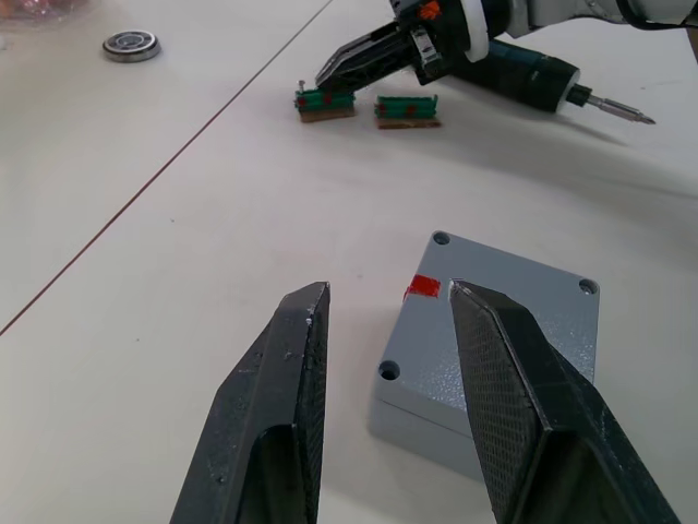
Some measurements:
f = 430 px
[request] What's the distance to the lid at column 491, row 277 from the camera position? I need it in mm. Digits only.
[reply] 174
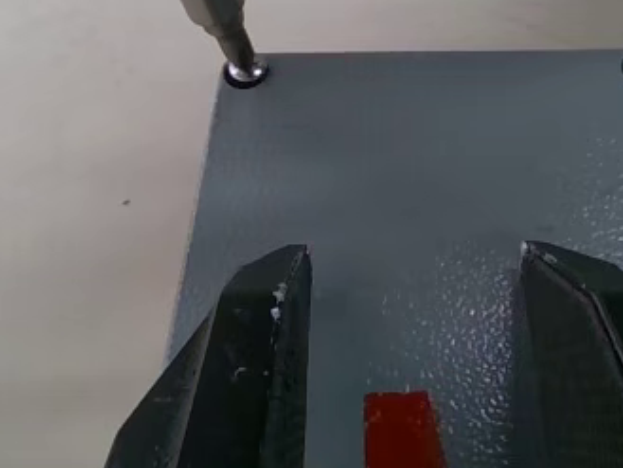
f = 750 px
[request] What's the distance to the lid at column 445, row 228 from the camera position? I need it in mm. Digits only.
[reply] 105
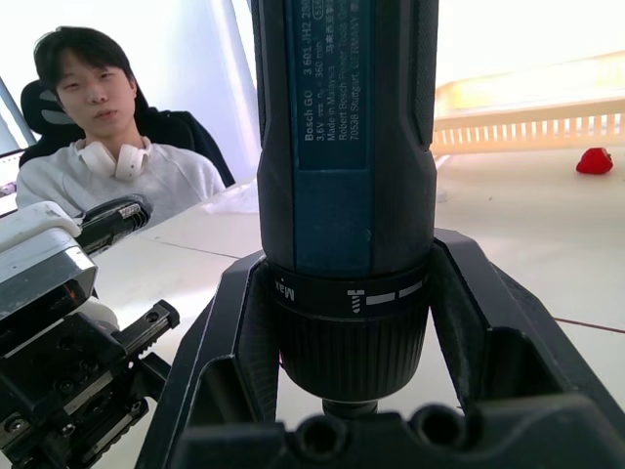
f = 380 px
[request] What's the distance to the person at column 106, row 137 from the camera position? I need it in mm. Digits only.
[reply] 845
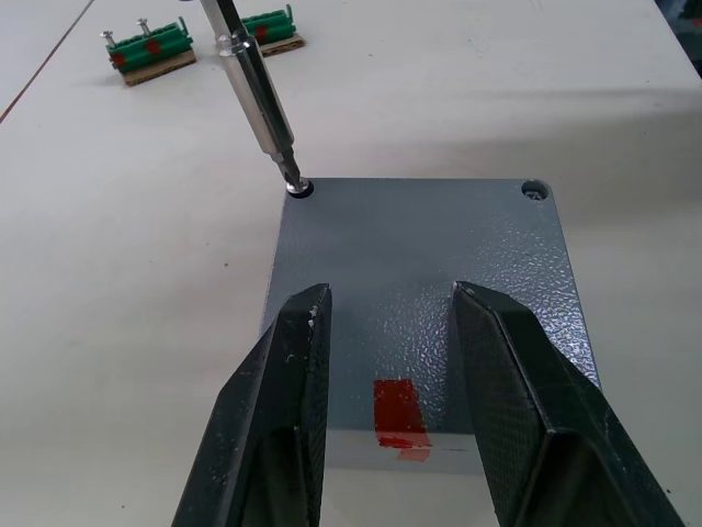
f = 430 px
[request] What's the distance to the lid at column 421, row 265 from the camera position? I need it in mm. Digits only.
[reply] 109
